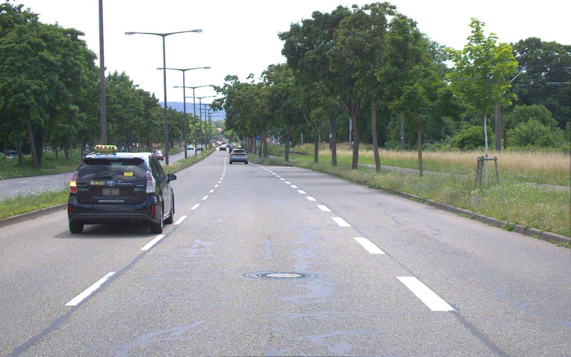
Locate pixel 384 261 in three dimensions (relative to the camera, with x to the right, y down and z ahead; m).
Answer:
(1.48, 1.27, 15.03)

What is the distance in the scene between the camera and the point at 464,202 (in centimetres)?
2800

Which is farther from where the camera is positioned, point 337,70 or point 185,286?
point 337,70

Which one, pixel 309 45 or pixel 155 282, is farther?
pixel 309 45

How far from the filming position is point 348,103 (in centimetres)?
7504

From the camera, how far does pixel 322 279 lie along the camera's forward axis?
1277cm

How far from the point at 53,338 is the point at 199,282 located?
3.86 metres

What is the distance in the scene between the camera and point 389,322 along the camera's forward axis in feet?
31.2

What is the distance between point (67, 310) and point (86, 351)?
2.01m

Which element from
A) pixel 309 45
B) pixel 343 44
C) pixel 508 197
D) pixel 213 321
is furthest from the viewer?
pixel 309 45

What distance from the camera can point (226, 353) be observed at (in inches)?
313

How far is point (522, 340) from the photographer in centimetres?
874

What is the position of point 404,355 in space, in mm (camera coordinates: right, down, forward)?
(950, 1408, 7989)

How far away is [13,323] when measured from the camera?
365 inches

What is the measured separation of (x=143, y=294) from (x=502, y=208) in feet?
47.7

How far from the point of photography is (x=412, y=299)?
11.1 m

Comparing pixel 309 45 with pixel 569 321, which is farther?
pixel 309 45

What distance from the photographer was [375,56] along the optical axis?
53.6m

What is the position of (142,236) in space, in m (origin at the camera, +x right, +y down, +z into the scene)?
(-2.60, 1.12, 18.70)

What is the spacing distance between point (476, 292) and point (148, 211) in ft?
25.7

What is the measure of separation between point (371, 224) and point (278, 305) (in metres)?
12.3

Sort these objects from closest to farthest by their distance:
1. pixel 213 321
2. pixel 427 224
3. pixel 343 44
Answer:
pixel 213 321
pixel 427 224
pixel 343 44

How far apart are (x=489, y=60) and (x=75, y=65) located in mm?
53583
